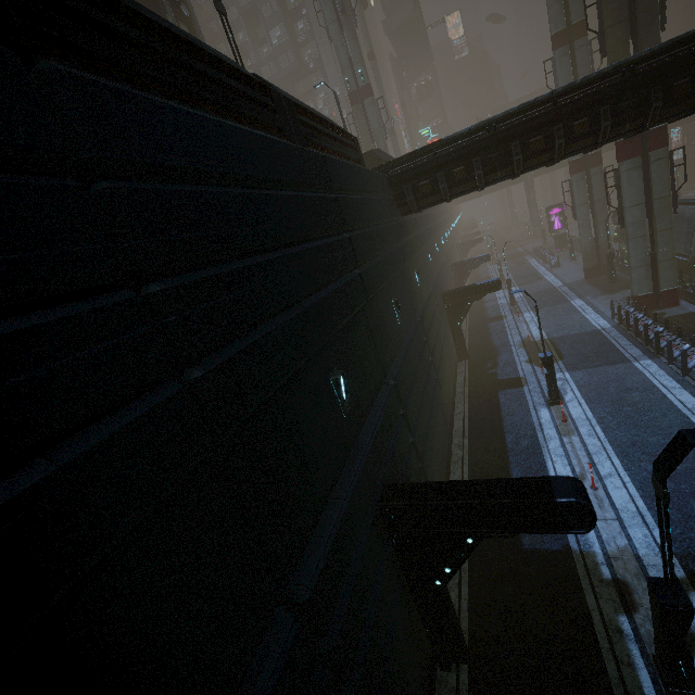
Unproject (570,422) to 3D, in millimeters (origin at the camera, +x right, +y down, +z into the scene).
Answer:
(9347, 3161, 14555)

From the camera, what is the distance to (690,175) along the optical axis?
61312mm

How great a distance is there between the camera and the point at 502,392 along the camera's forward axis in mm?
18516

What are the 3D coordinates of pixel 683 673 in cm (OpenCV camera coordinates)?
(609, 591, 629)

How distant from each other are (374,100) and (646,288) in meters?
26.3

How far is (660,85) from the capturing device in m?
10.7

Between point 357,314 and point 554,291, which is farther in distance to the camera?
point 554,291

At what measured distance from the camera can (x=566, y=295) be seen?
29.3m

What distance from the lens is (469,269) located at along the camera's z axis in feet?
108

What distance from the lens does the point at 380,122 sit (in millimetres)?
31672

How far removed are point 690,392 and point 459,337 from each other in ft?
38.1

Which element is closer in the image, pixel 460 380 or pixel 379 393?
pixel 379 393

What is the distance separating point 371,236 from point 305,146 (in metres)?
3.10

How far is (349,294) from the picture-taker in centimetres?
776

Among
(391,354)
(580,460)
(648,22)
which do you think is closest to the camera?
(391,354)

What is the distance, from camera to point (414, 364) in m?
12.0

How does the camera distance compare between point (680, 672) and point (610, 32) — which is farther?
point (610, 32)

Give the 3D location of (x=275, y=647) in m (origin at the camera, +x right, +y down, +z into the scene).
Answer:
(-0.81, 3.36, 3.88)

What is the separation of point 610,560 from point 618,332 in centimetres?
1581

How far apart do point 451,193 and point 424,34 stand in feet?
219

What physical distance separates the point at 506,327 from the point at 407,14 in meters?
55.1

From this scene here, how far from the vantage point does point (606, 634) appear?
778 cm

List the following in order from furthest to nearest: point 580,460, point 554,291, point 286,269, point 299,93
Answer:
point 299,93, point 554,291, point 580,460, point 286,269
